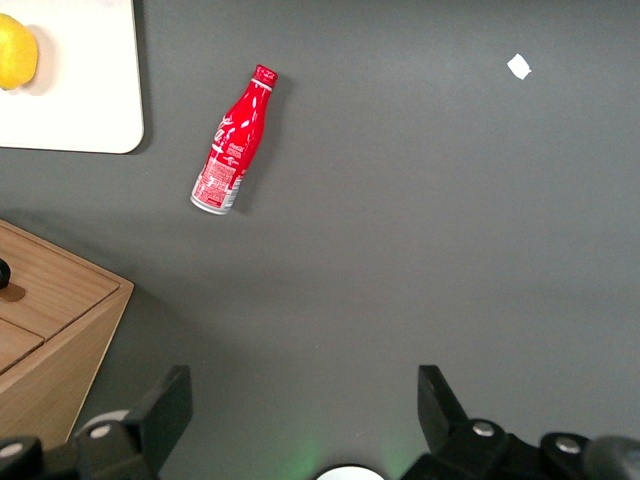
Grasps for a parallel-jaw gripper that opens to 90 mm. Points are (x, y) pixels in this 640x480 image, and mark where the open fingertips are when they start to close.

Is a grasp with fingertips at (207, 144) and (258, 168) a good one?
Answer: Yes

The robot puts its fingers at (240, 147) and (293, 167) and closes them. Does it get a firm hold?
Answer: No

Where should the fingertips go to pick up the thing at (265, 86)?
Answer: [[213, 128], [265, 154]]

